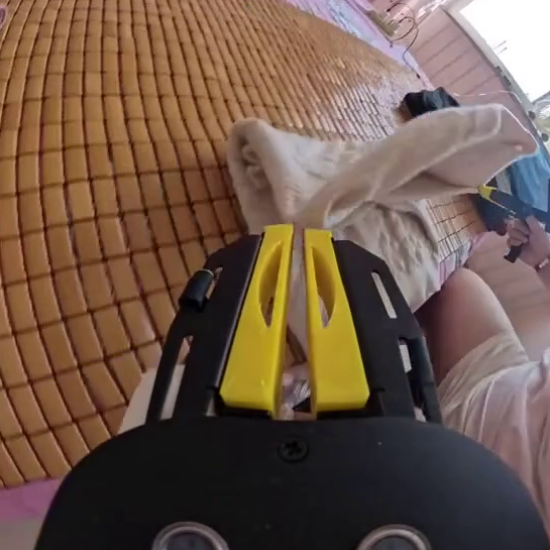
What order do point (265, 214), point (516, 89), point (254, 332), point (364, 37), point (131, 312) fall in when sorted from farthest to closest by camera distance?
point (516, 89) → point (364, 37) → point (265, 214) → point (131, 312) → point (254, 332)

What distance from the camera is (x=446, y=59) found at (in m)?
1.32

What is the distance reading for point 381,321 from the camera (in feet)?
0.26

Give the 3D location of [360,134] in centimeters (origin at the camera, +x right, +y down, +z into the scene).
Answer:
(17.7, -29.0, 52.4)

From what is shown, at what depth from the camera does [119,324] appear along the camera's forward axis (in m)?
0.22

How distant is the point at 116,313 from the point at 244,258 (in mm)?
174

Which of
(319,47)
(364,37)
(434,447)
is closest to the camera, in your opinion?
(434,447)

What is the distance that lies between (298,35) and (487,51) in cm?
172.6

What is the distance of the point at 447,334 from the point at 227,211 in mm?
484

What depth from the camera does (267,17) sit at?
1.601ft

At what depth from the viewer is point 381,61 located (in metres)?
0.80

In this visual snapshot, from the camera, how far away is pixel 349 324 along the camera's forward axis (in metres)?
0.08

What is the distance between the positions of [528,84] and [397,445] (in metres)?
2.27

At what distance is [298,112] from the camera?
0.43 meters

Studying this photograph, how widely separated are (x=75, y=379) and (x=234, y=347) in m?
0.20

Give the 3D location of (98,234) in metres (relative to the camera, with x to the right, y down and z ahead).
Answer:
(-0.157, -0.030, 0.225)

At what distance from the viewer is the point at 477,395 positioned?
1.152 feet

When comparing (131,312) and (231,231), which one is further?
(231,231)

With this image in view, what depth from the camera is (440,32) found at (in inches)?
49.86

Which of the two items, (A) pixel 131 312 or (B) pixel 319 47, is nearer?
(A) pixel 131 312

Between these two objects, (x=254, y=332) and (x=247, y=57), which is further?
(x=247, y=57)

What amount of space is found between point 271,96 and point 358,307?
1.452ft

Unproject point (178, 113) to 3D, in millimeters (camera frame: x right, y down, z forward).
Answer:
(-123, -190, 299)
